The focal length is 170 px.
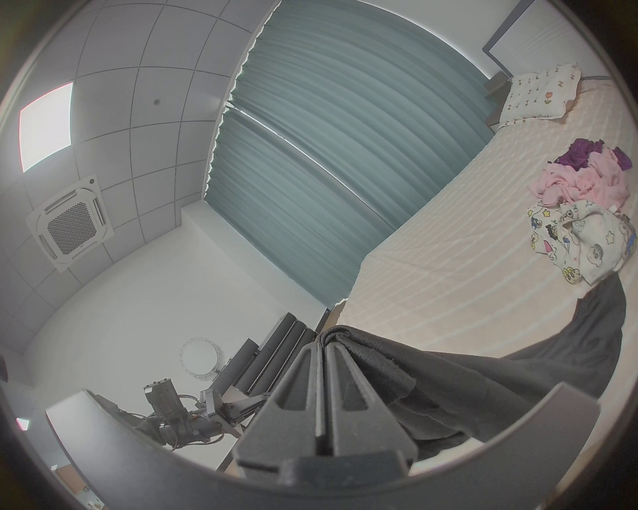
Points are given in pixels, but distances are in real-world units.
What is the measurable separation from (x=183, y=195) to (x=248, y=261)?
1.50 m

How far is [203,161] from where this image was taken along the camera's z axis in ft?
6.78

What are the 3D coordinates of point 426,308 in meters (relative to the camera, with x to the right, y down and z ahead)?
(0.353, 0.175, 0.492)

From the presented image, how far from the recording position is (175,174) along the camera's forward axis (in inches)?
69.97

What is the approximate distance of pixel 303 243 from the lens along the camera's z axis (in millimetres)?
2273

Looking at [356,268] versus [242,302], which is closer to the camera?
[356,268]

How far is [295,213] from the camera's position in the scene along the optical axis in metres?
2.06

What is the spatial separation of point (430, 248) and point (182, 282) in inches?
112.33

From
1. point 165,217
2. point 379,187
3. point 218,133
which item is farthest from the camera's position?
point 165,217

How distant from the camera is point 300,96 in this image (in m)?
1.31

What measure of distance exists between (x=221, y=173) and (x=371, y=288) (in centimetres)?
253.5

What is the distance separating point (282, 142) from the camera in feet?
5.36

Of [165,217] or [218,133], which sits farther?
[165,217]

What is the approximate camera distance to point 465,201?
67.3cm

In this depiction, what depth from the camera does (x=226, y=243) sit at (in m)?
2.44

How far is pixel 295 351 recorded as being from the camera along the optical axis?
2.02m

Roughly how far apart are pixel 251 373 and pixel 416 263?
196.1 cm

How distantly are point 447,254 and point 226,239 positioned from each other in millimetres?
2721

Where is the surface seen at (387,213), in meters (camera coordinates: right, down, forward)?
(0.690, -0.415, 1.618)

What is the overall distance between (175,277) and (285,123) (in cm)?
248.3

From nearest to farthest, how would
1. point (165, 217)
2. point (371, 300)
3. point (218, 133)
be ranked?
point (371, 300) < point (218, 133) < point (165, 217)

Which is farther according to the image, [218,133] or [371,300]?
[218,133]

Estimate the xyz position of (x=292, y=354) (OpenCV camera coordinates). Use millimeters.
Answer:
(-326, 1252, 1985)
